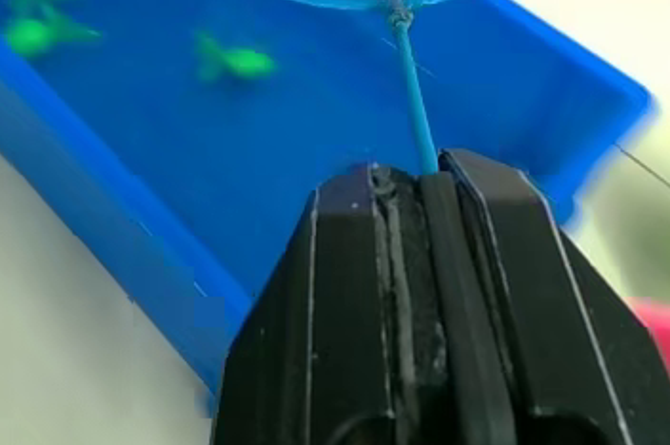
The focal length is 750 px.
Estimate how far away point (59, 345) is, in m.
0.25
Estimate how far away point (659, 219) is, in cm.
33.0
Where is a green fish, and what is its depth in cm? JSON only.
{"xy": [244, 63], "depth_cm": 33.6}
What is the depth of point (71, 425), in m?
0.24
